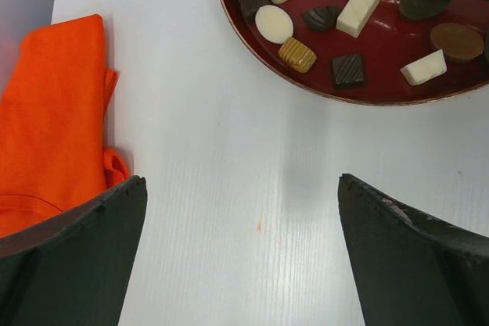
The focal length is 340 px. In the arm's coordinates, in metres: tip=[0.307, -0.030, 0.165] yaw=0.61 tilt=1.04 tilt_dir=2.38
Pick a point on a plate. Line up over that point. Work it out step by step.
Plate: at (390, 44)
Going straight down, the gripper lands at: (300, 181)
Gap right in the picture ~ 0.079 m
Gap up in the picture ~ 0.111 m
Picture right, in the arm's axes = (cos(yaw), sin(yaw)) = (cos(0.61), sin(0.61)) = (0.820, 0.573)
Picture up, in the arm's axes = (-sin(yaw), cos(yaw)) = (-0.573, 0.820)
Move = gap right * picture right + gap up * picture up = 0.079 * (0.820, 0.573) + 0.111 * (-0.573, 0.820) = (0.001, 0.136) m
Goal = tip + move = (0.307, -0.030) + (0.001, 0.136) = (0.308, 0.106) m
Length of the move = sqrt(0.001**2 + 0.136**2) = 0.136 m
Lined up already (within 0.02 m)? 0.136 >= 0.02, so no
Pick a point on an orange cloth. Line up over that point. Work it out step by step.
Orange cloth: at (48, 167)
Going straight down, the gripper lands at: (300, 181)
Gap right in the picture ~ -0.264 m
Gap up in the picture ~ 0.017 m
Picture right, in the arm's axes = (cos(yaw), sin(yaw)) = (cos(0.61), sin(0.61)) = (0.820, 0.573)
Picture up, in the arm's axes = (-sin(yaw), cos(yaw)) = (-0.573, 0.820)
Move = gap right * picture right + gap up * picture up = -0.264 * (0.820, 0.573) + 0.017 * (-0.573, 0.820) = (-0.226, -0.137) m
Goal = tip + move = (0.307, -0.030) + (-0.226, -0.137) = (0.081, -0.167) m
Length of the move = sqrt((-0.226)**2 + (-0.137)**2) = 0.264 m
Lined up already (within 0.02 m)? 0.264 >= 0.02, so no
